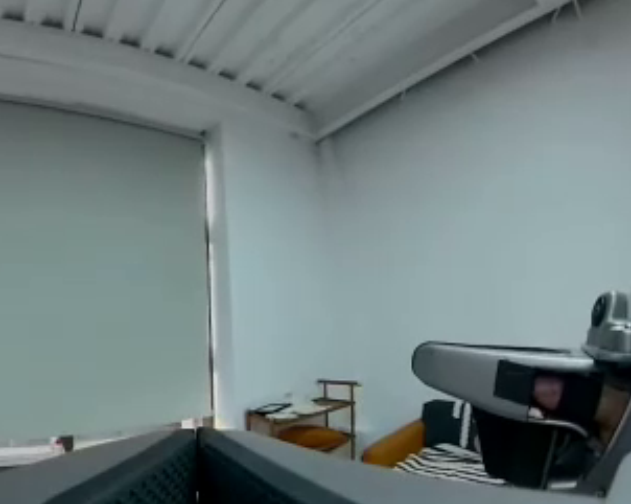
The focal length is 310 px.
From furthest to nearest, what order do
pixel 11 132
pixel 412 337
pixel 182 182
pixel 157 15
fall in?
pixel 412 337 > pixel 182 182 > pixel 157 15 > pixel 11 132

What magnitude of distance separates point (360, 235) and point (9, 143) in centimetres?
275.3

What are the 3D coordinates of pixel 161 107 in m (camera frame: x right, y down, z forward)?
(-1.059, -1.105, 2.055)

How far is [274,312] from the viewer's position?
2.287 meters

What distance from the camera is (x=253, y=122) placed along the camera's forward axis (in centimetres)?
260.7

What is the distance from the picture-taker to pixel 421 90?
8.660ft

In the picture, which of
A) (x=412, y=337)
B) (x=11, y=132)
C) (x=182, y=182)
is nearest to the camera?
(x=11, y=132)

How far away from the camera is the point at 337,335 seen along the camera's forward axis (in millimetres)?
2791

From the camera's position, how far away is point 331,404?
7.076 ft

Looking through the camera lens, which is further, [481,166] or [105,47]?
[481,166]

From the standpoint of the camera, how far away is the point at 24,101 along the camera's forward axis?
4.514 ft

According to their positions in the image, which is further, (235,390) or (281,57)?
(281,57)

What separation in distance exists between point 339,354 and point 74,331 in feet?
6.955

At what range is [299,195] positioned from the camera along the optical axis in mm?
2816

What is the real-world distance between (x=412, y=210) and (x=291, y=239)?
978 mm

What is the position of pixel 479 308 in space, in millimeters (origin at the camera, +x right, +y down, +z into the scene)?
(1125, 359, 2200)

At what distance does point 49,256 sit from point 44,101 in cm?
110.4

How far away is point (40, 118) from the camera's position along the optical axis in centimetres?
145.6

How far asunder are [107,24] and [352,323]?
292.1cm

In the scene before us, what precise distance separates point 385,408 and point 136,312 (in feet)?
6.671

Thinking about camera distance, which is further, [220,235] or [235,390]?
[220,235]

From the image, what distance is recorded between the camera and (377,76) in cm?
260.9

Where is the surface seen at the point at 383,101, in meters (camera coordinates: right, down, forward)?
(0.612, -1.237, 2.667)
